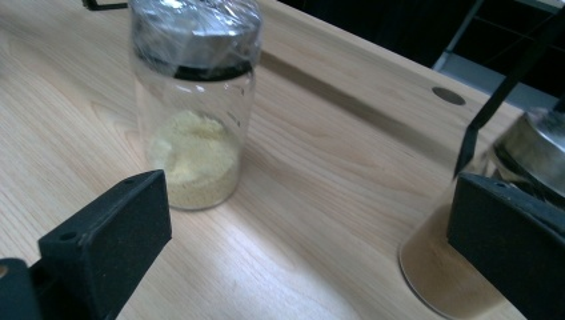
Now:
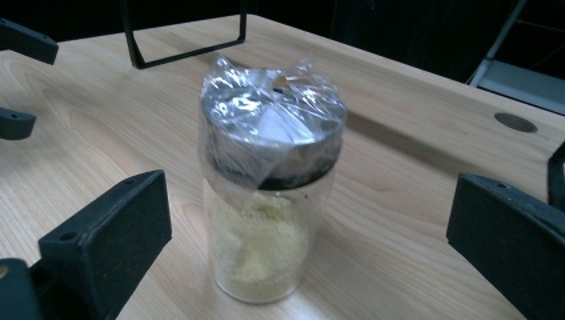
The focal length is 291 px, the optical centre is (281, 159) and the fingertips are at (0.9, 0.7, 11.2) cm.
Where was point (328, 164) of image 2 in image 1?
[242, 66]
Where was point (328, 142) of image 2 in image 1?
[239, 39]
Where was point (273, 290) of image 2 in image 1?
[201, 195]
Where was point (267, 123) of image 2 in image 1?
[186, 16]
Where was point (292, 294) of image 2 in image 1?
[220, 204]
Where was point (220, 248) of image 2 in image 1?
[150, 150]
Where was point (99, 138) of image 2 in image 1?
[40, 66]
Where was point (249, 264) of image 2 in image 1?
[179, 169]
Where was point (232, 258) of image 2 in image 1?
[163, 162]
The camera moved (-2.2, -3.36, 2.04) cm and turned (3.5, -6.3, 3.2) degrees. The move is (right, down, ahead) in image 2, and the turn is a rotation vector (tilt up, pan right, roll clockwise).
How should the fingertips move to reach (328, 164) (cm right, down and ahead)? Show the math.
Same point in image 1: (242, 66)
Lens distortion: small
Corrected for the turn = (242, 66) rotated by (-3.5, 6.3, -3.2) degrees = (270, 87)
Parallax in y = 87 − 164 = -77 px
Pixels from centre = 87 − 159 = -72 px
Depth = (focal length × move down − pixels from centre × move ahead) ÷ parallax = (291 × (-3.36) − (-72) × 2.04) ÷ (-77) = (-977.76 − (-146.88)) ÷ (-77) = -830.88 ÷ (-77) = 10.8 cm
Right of the camera = (x − centre x) × depth ÷ focal length = (328 − 281) × 10.8 ÷ 291 = 1.7 cm
Down from the camera = (y − centre y) × depth ÷ focal length = (164 − 159) × 10.8 ÷ 291 = 0.2 cm
Offset = (right, down, depth) − fingertips = (1.7, 0.2, 10.8) − (0.9, 0.7, 11.2) = (0.8, -0.5, -0.4) cm
Would closing now pinch that exact spot? yes
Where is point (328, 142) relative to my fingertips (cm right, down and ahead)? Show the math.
Same point in image 1: (239, 39)
Lens distortion: small
Corrected for the turn = (239, 39) rotated by (-3.5, 6.3, -3.2) degrees = (266, 62)
Parallax in y = 62 − 142 = -80 px
Pixels from centre = 62 − 159 = -97 px
Depth = (focal length × move down − pixels from centre × move ahead) ÷ parallax = (291 × (-3.36) − (-97) × 2.04) ÷ (-80) = (-977.76 − (-197.88)) ÷ (-80) = -779.88 ÷ (-80) = 9.7 cm
Right of the camera = (x − centre x) × depth ÷ focal length = (328 − 281) × 9.7 ÷ 291 = 1.6 cm
Down from the camera = (y − centre y) × depth ÷ focal length = (142 − 159) × 9.7 ÷ 291 = -0.6 cm
Offset = (right, down, depth) − fingertips = (1.6, -0.6, 9.7) − (0.9, 0.7, 11.2) = (0.7, -1.3, -1.5) cm
Would closing now pinch that exact spot? maybe
